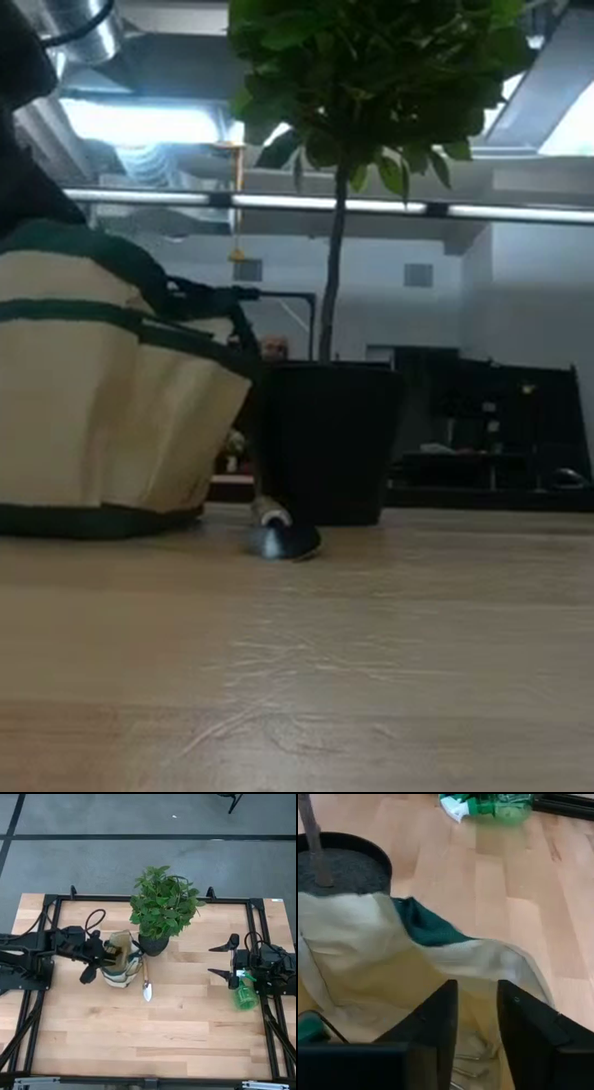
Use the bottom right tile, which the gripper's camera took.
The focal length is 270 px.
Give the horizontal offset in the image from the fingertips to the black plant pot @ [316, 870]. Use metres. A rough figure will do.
It's 0.13 m left.
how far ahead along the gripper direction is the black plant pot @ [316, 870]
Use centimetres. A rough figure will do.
Approximately 14 cm.
